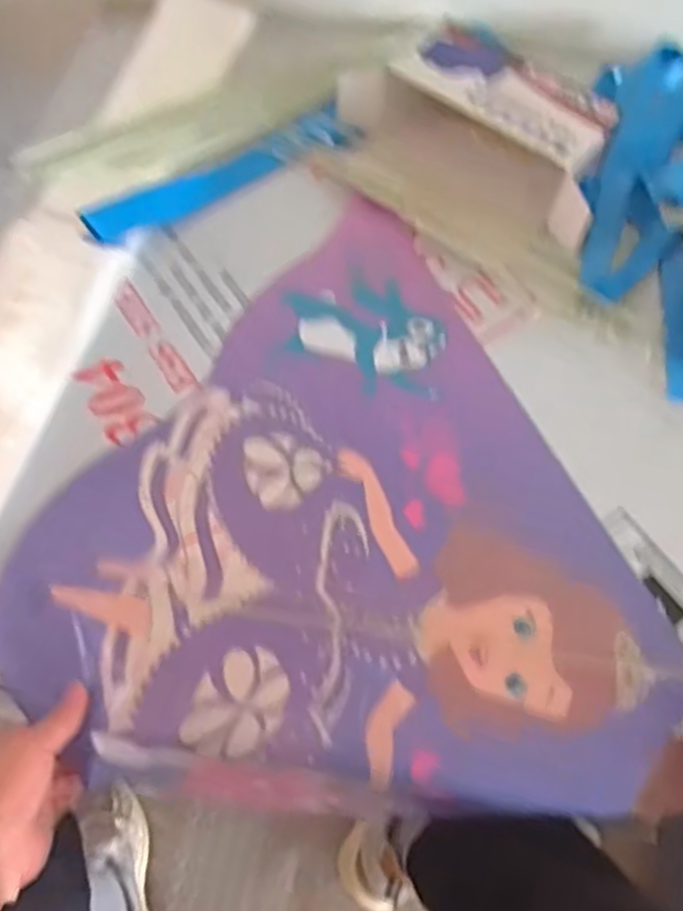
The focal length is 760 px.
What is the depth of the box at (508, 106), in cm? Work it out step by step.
Edge pixels: (348, 79), (590, 220)
True size ≈ 27.9 cm
Apparent size = √((590 − 348)² + (220 − 79)²) = 280 px
Distance from the camera = focal length × true size / apparent size = 760 × 27.9 / 280 = 75.7 cm
